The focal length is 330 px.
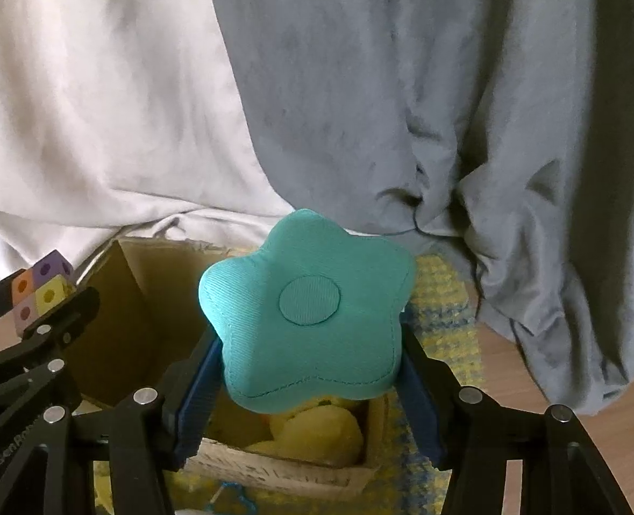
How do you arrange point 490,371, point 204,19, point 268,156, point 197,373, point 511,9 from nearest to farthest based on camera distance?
point 197,373
point 511,9
point 204,19
point 490,371
point 268,156

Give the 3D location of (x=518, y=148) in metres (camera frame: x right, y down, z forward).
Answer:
(0.161, -0.085, 0.218)

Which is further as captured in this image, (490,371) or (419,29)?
(490,371)

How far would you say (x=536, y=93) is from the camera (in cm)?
18.9

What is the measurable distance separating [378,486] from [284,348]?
8.97 inches

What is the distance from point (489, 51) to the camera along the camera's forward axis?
0.269m

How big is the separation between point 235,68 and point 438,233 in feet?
1.013

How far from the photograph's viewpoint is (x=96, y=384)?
0.752ft

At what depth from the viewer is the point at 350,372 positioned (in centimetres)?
9.4

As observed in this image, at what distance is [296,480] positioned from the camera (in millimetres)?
154

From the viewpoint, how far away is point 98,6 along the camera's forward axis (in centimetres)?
18.4

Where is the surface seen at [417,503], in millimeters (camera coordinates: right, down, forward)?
(87, 212, 218)

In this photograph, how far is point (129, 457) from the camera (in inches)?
1.99

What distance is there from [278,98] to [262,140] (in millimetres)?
77

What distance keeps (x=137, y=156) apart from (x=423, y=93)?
0.298 metres

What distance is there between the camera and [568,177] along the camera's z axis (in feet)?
0.975

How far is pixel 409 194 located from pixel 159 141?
26.7cm

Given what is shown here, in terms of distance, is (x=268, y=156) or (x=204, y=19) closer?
(x=204, y=19)

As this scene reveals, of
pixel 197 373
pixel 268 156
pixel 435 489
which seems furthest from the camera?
pixel 268 156

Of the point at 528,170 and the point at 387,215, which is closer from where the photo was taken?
the point at 528,170

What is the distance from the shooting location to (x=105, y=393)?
0.239 meters

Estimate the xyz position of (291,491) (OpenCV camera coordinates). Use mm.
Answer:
(-18, 177, 205)

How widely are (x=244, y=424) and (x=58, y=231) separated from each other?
345 millimetres
